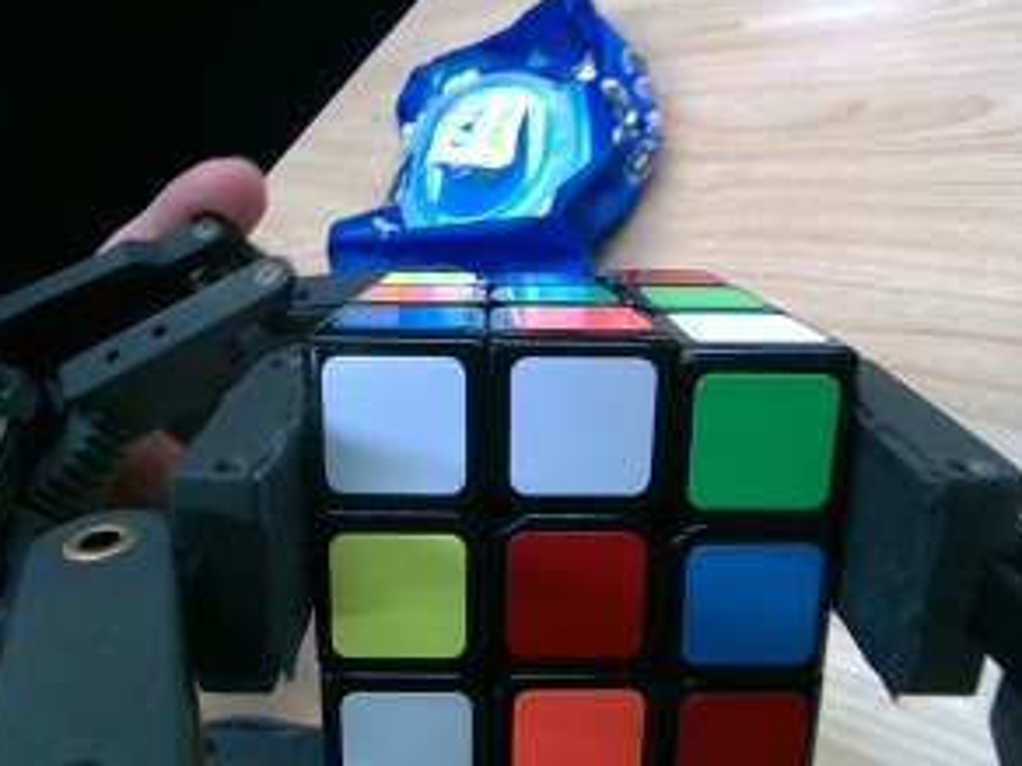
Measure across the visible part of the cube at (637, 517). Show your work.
Real size ~ 5.6 cm
Edges: (316, 517), (841, 517)
Apparent size = 841 - 316 = 525 px
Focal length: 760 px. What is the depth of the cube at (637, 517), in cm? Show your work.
Distance from the camera = focal length * real size / apparent size = 760 * 5.6 / 525 = 8.1 cm
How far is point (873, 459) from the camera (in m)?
0.078
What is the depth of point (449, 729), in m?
0.085
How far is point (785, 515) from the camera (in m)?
0.082
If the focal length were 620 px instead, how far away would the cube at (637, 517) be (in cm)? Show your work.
Distance from the camera = focal length * real size / apparent size = 620 * 5.6 / 525 = 6.6 cm
